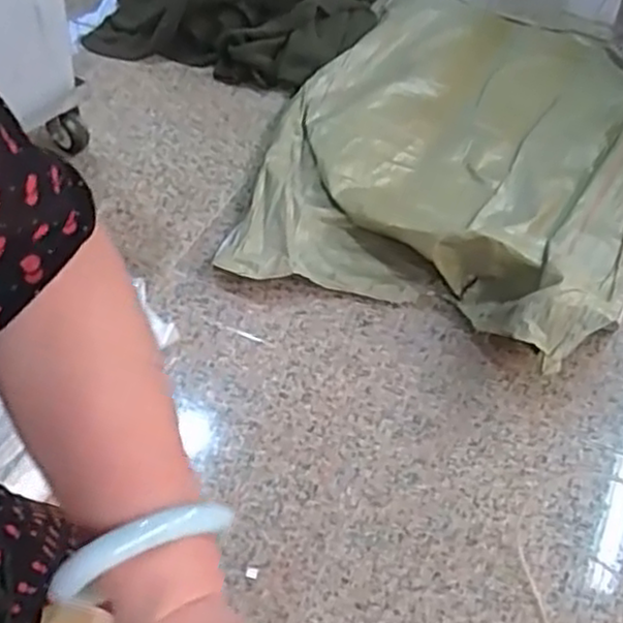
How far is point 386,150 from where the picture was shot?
6.130 ft

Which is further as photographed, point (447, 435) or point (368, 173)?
point (368, 173)

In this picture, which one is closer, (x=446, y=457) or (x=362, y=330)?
(x=446, y=457)

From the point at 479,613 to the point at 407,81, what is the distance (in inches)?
53.66

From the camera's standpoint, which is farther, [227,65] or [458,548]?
[227,65]

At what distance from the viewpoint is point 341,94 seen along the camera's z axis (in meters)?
1.990

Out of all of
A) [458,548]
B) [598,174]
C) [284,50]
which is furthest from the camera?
[284,50]

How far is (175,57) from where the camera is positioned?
210.1 centimetres

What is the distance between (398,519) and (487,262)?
54.6 cm

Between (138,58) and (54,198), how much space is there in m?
1.954

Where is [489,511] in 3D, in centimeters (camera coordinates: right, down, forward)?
(32.0, 35.8, 131.2)

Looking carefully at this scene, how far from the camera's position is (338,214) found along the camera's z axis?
1.702m

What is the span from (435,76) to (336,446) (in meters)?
1.124

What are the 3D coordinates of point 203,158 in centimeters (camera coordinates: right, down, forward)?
(-26.6, -38.2, 186.9)

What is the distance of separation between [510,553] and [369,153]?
1042 millimetres

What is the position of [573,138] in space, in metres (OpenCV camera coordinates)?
(0.676, -0.444, 1.868)

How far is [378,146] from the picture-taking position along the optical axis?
73.73 inches

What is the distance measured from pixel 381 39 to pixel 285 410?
4.095 feet

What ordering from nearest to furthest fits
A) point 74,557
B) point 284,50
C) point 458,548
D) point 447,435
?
point 74,557 < point 458,548 < point 447,435 < point 284,50

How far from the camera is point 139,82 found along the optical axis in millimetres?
2059

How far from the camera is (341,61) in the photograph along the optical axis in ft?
6.779

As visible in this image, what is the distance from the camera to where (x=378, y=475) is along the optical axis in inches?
53.25

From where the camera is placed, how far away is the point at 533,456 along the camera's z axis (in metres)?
1.379
